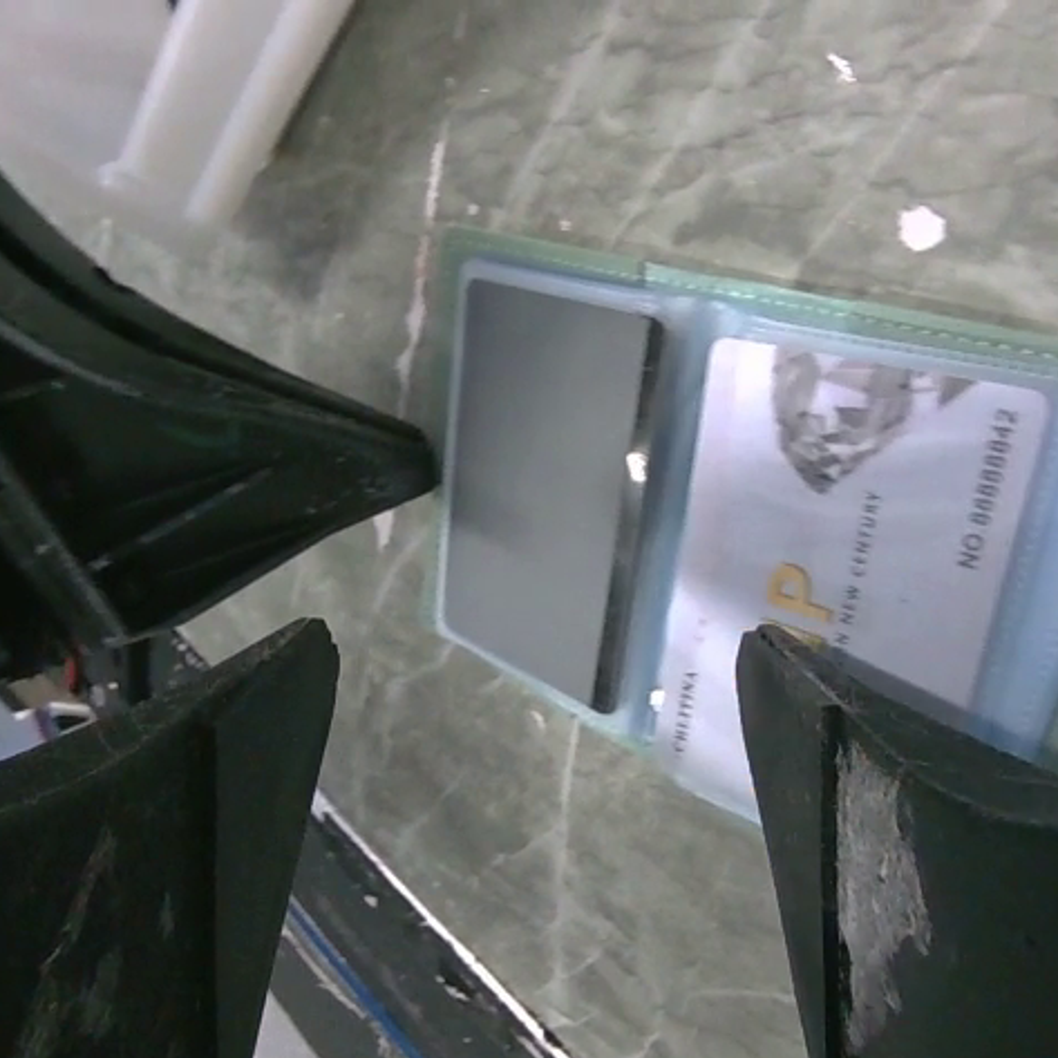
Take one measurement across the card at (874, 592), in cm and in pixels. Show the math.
Real size ~ 5.6 cm
Edges: (677, 561), (993, 611)
Apparent size = sqrt((993 - 677)**2 + (611 - 561)**2) = 320 px
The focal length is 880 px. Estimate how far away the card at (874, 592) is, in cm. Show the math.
Distance from the camera = focal length * real size / apparent size = 880 * 5.6 / 320 = 15.4 cm
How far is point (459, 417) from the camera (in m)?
0.213
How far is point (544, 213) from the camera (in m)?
0.189
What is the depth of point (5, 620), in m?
0.172
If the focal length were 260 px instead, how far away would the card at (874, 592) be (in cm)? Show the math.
Distance from the camera = focal length * real size / apparent size = 260 * 5.6 / 320 = 4.5 cm
